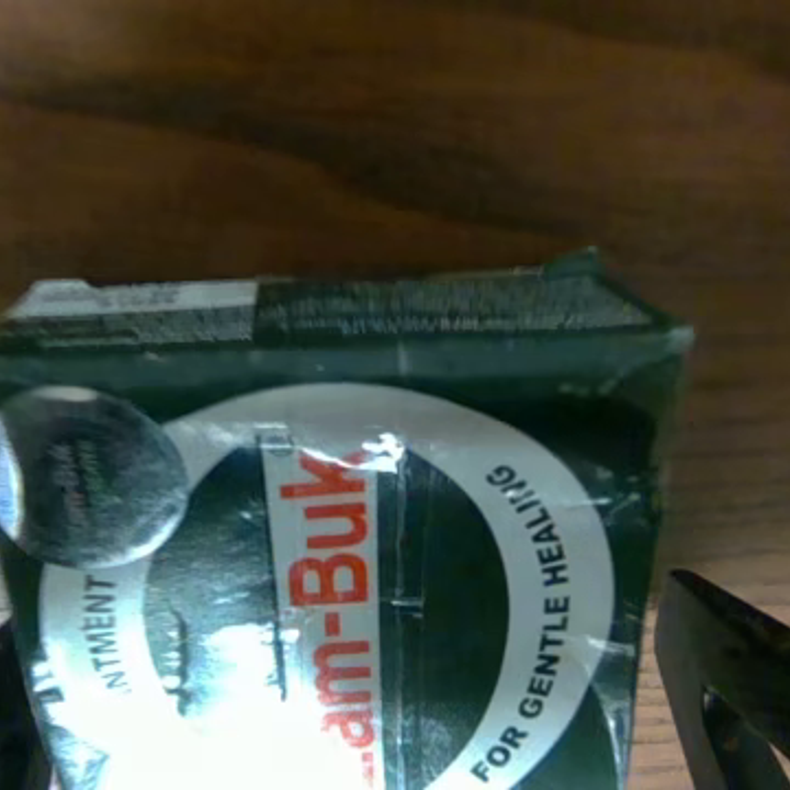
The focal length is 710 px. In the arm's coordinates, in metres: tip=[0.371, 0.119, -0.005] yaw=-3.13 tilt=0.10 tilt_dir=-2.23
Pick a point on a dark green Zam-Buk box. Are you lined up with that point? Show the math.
Dark green Zam-Buk box: pixel (321, 472)
Spot straight below the gripper: (332, 628)
Offset right in the image: about -0.003 m
Offset up in the image: about 0.038 m
Image right, in the arm's axes = (cos(yaw), sin(yaw)) = (cos(-3.13), sin(-3.13)) = (-1.000, -0.012)
Image up, in the arm's axes = (-sin(yaw), cos(yaw)) = (0.012, -1.000)
Move = offset right * image right + offset up * image up = -0.003 * (-1.000, -0.012) + 0.038 * (0.012, -1.000) = (0.003, -0.038) m
Target = tip + move = (0.371, 0.119) + (0.003, -0.038) = (0.374, 0.081) m
Length of the move = sqrt(0.003^2 + (-0.038)^2) = 0.038 m
Lined up (within 0.02 m)? 0.038 >= 0.02, so no
